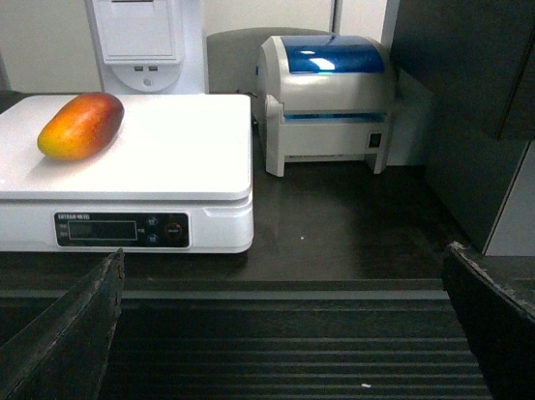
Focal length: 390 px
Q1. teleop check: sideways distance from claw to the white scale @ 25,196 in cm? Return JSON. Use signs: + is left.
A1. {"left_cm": 22.0}

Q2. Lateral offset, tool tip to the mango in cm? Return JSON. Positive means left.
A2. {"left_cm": 17.5}

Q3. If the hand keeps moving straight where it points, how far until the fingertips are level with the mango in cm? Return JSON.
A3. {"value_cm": 29.6}

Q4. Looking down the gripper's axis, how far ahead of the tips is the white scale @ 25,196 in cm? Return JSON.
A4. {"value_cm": 23.3}

